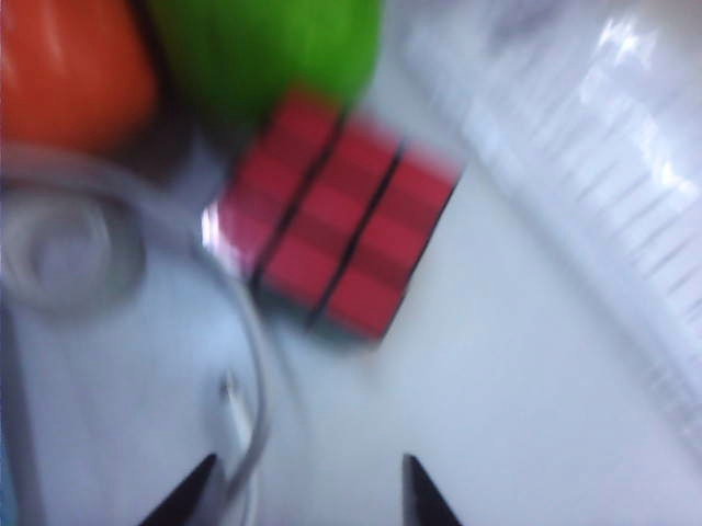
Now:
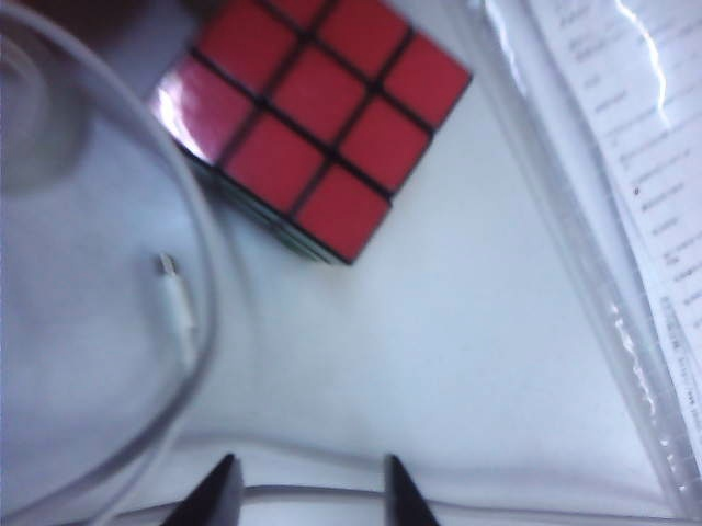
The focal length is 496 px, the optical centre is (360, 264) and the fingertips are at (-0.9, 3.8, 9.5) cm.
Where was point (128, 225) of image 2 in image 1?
[189, 343]
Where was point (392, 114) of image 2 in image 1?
[392, 220]
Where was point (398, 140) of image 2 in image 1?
[402, 241]
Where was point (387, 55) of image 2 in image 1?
[382, 175]
